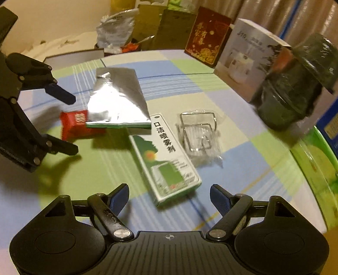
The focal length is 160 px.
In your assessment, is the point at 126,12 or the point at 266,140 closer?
the point at 266,140

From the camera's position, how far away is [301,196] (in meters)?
0.232

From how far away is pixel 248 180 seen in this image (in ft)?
0.750

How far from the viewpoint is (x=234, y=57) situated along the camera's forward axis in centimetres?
35.5

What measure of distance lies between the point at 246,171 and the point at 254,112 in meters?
0.185

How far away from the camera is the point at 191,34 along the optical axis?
1.369 feet

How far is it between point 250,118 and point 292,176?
160mm

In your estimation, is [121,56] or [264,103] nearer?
[264,103]

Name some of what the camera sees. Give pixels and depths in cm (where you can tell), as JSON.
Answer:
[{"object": "green spray box", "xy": [164, 159], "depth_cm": 18.2}, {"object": "dark plastic-wrapped pot", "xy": [296, 84], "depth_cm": 24.6}, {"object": "green tissue packs", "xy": [318, 160]}, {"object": "red wrapped candy", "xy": [77, 125], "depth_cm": 19.1}]

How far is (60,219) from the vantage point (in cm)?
5.5

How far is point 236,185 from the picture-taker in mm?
217

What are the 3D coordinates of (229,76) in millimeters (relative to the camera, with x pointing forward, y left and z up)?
(390, -157, 162)

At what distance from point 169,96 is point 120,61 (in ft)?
0.546

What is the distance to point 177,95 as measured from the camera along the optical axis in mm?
315

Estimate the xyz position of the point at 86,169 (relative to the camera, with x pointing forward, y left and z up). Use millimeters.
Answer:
(179, 101, -37)

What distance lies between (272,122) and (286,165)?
0.104 m

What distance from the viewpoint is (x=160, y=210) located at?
173 millimetres
